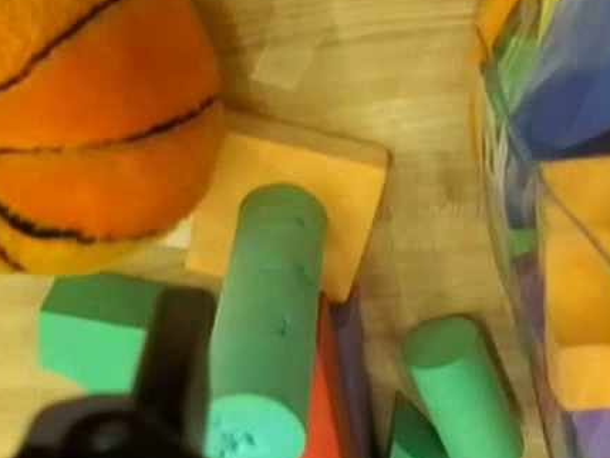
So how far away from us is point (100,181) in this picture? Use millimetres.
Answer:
About 358 mm.
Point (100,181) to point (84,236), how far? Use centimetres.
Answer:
Estimated: 2.4 cm.
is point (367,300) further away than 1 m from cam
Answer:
no
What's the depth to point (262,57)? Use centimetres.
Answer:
Roughly 43.4 cm.
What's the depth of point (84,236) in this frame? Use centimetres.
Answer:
It's about 37.1 cm away.
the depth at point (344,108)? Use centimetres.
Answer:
44.3 cm.
